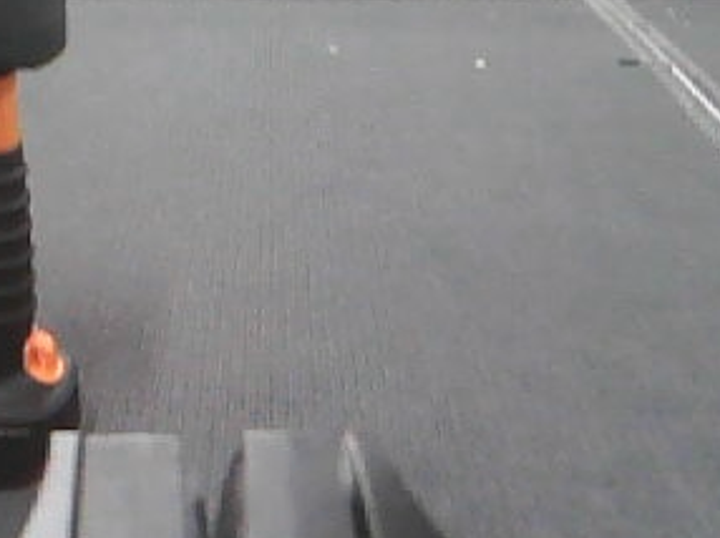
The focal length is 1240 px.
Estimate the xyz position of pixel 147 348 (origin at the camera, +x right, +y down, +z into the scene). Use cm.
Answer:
(-7.6, 2.9, 43.9)

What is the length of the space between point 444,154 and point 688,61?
225mm

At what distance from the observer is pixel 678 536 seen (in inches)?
14.26

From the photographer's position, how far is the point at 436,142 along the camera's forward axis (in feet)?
2.103

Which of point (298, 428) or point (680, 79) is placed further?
point (680, 79)

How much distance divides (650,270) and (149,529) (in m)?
0.438

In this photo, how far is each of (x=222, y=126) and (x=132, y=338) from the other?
230 mm

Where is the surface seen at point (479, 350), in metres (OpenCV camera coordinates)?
(0.041, 0.029, 0.451)

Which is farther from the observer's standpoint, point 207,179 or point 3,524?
point 207,179

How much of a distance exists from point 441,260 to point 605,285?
0.063 m

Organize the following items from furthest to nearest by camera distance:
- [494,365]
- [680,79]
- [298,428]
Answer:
[680,79], [494,365], [298,428]

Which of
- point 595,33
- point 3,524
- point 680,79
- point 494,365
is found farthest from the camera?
point 595,33

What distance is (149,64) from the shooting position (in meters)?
0.746

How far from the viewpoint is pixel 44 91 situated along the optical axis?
0.695 m

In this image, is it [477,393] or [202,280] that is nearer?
[477,393]

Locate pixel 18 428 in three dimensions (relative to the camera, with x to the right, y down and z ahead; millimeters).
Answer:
(-99, 47, 358)

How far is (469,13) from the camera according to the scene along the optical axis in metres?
0.867

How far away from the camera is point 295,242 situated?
0.526 meters

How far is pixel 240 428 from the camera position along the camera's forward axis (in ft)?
1.296

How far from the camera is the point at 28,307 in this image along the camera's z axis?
0.367m

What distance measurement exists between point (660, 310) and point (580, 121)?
212 mm

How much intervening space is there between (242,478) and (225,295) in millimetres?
373

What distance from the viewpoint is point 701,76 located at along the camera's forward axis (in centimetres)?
75.1
